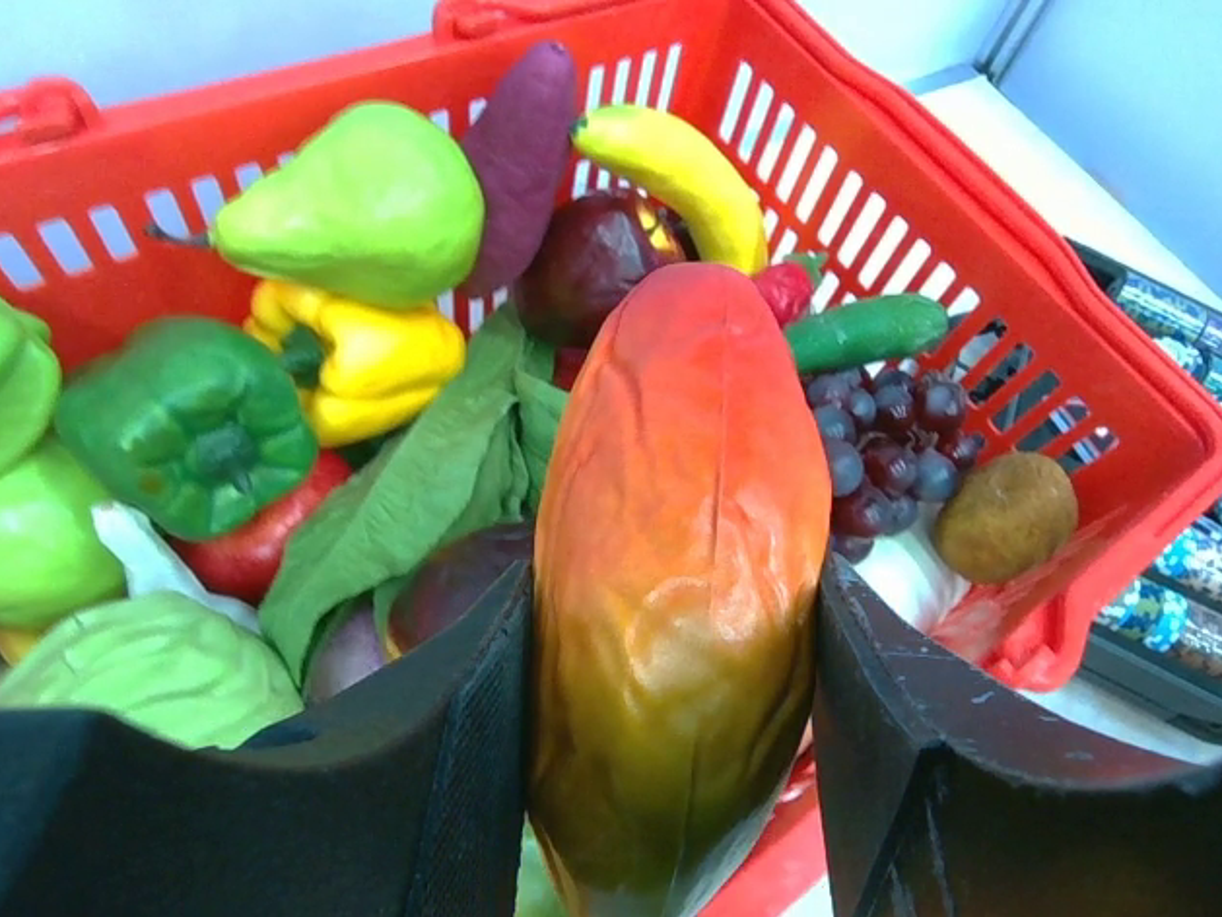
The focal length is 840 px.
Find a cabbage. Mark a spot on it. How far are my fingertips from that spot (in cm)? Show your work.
Where the fingertips would meet: pixel (680, 576), depth: about 14.9 cm
Cabbage: pixel (148, 659), depth: about 23.5 cm
Ahead = object depth - fingertip depth = 23.5 - 14.9 = 8.6 cm
Right of the fingertips: about -15.0 cm
Down from the fingertips: about 3.5 cm
Total distance = sqrt(ahead^2 + right^2 + down^2) = sqrt(8.6^2 + (-15.0)^2 + 3.5^2) = 17.6 cm
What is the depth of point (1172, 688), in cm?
48.1
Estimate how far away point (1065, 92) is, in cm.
84.9
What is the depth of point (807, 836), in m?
0.211
